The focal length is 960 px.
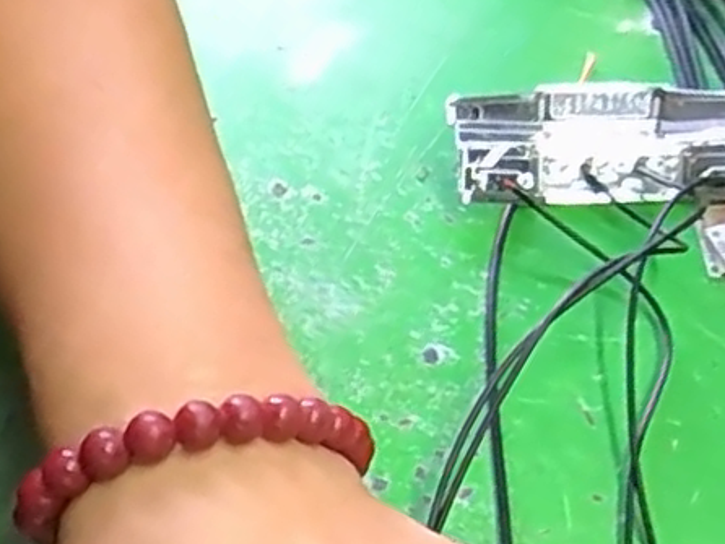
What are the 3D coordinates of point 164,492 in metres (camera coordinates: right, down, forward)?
(-0.032, 0.035, 0.154)

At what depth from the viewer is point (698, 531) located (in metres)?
0.23

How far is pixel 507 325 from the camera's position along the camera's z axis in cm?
26.8

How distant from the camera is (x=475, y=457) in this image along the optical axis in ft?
0.80

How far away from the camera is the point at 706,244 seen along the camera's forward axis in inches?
11.11

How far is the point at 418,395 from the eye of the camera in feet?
0.84

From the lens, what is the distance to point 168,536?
150mm

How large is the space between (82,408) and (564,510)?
4.86 inches

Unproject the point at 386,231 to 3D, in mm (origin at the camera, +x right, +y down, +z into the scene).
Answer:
(7, -12, 291)

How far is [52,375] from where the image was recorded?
17.0 centimetres

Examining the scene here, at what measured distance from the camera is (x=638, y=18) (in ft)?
1.15

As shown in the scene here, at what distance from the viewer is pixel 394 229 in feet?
0.95

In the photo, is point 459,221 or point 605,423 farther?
point 459,221

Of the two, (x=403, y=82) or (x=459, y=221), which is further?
(x=403, y=82)

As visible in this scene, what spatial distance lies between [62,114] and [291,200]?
104 millimetres

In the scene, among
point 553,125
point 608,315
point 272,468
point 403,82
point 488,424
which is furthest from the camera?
point 403,82

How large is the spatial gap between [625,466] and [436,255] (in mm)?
83

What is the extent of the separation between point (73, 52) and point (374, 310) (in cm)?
10.6

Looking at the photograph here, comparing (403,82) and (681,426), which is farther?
(403,82)

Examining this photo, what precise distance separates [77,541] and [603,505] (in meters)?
0.13

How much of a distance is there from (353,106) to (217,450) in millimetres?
189

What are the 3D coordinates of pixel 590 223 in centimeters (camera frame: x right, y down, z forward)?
(6.8, -1.5, 28.7)

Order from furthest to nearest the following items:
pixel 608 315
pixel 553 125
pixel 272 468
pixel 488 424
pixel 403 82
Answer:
1. pixel 403 82
2. pixel 553 125
3. pixel 608 315
4. pixel 488 424
5. pixel 272 468
